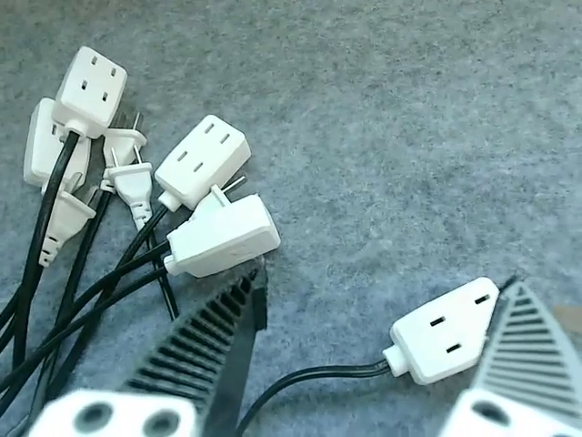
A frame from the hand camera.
The point at (349,361) appears at a camera distance of 8.2 inches.
The point at (9,269) is at a depth of 10.4 inches.
The distance from the camera to the point at (88,256) comes out to 10.4 inches.
The point at (334,406) sits 7.9 inches from the camera.
Depth-wise, the point at (15,151) exceeds the point at (476,418) by 9.4 inches.
Looking through the camera, the point at (402,93) is about 11.0 inches away.
Straight-line distance, the point at (15,151) to the point at (476,418): 14.0 inches.
